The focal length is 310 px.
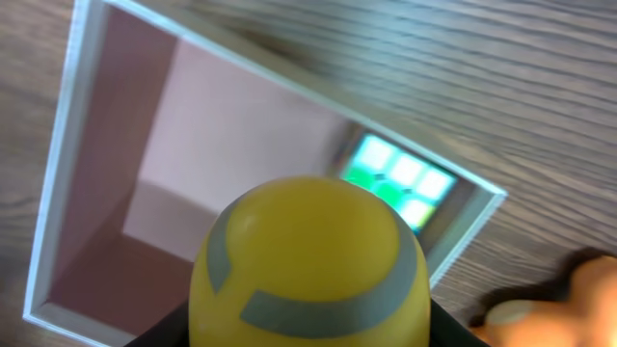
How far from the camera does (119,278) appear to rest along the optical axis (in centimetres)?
23.4

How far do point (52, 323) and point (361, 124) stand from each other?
9.11 inches

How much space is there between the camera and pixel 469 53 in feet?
0.658

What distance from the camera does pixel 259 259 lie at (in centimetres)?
6.2

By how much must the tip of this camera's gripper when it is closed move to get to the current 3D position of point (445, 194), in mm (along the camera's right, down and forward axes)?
(78, -23, 79)

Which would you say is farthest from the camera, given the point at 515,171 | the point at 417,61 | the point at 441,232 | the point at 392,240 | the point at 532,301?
the point at 532,301

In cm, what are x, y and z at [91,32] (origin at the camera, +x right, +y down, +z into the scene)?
(-9.0, -5.9, 12.9)

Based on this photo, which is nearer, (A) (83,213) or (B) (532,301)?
(A) (83,213)

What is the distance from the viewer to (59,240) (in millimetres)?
179

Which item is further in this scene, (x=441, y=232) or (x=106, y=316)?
(x=106, y=316)

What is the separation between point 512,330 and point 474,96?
175 millimetres

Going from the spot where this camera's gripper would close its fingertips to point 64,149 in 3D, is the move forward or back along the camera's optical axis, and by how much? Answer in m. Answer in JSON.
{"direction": "forward", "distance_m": 0.052}

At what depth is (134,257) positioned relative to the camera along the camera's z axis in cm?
25.5

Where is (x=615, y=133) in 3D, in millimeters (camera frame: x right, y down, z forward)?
(212, -27, 212)

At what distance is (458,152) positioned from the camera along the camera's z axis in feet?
0.736

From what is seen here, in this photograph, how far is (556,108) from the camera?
0.209m

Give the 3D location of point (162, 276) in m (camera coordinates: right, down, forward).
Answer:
(-0.117, 0.085, 0.254)

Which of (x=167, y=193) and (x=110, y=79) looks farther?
(x=167, y=193)

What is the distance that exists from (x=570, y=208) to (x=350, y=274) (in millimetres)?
259

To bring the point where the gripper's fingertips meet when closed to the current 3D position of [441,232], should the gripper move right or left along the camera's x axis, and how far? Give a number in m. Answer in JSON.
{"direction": "right", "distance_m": 0.079}

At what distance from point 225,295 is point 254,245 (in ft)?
0.035

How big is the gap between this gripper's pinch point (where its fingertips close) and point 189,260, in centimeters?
21.1

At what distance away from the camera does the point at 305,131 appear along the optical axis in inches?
8.91

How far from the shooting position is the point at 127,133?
0.662ft

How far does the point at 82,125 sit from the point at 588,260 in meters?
0.362

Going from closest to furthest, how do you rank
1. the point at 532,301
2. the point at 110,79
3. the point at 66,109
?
the point at 66,109 < the point at 110,79 < the point at 532,301

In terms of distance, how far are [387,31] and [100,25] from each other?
15.7 centimetres
